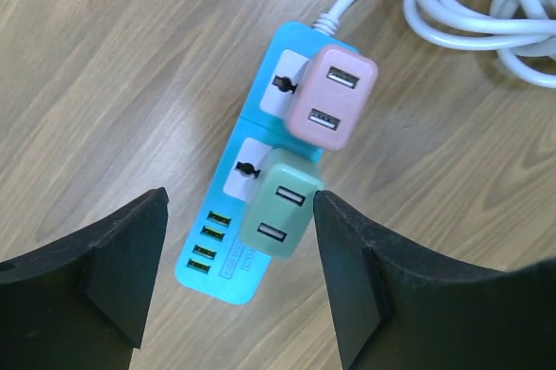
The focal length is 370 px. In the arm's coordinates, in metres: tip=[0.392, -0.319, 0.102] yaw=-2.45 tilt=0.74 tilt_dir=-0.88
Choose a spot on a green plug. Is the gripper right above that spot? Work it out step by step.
Green plug: at (278, 212)
Where the gripper would land: (245, 171)
Offset right in the image ≈ 0.015 m
Offset up in the image ≈ -0.009 m
Image right, in the arm's axes = (cos(yaw), sin(yaw)) = (cos(-2.45), sin(-2.45)) = (-0.770, -0.638)
Image up, in the arm's axes = (-sin(yaw), cos(yaw)) = (0.638, -0.770)
Move = offset right × image right + offset up × image up = 0.015 × (-0.770, -0.638) + (-0.009) × (0.638, -0.770) = (-0.017, -0.003) m
New position = tip + move = (0.392, -0.319) + (-0.017, -0.003) = (0.375, -0.322) m
Length of the move = √((-0.017)² + (-0.003)²) = 0.017 m
Lined up (within 0.02 m)? 0.017 < 0.02, so yes
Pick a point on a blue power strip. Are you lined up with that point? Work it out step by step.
Blue power strip: at (214, 255)
Where the gripper would land: (245, 171)
Offset right in the image ≈ -0.018 m
Offset up in the image ≈ -0.049 m
Image right, in the arm's axes = (cos(yaw), sin(yaw)) = (cos(-2.45), sin(-2.45)) = (-0.770, -0.638)
Image up, in the arm's axes = (-sin(yaw), cos(yaw)) = (0.638, -0.770)
Move = offset right × image right + offset up × image up = -0.018 × (-0.770, -0.638) + (-0.049) × (0.638, -0.770) = (-0.017, 0.049) m
New position = tip + move = (0.392, -0.319) + (-0.017, 0.049) = (0.375, -0.270) m
Length of the move = √((-0.017)² + 0.049²) = 0.052 m
Lined up (within 0.02 m)? 0.052 ≥ 0.02, so no
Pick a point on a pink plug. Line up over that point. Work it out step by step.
Pink plug: at (331, 98)
Where the gripper would land: (245, 171)
Offset right in the image ≈ 0.036 m
Offset up in the image ≈ 0.039 m
Image right, in the arm's axes = (cos(yaw), sin(yaw)) = (cos(-2.45), sin(-2.45)) = (-0.770, -0.638)
Image up, in the arm's axes = (-sin(yaw), cos(yaw)) = (0.638, -0.770)
Move = offset right × image right + offset up × image up = 0.036 × (-0.770, -0.638) + 0.039 × (0.638, -0.770) = (-0.003, -0.053) m
New position = tip + move = (0.392, -0.319) + (-0.003, -0.053) = (0.389, -0.372) m
Length of the move = √((-0.003)² + (-0.053)²) = 0.053 m
Already lined up (within 0.02 m)? 0.053 ≥ 0.02, so no
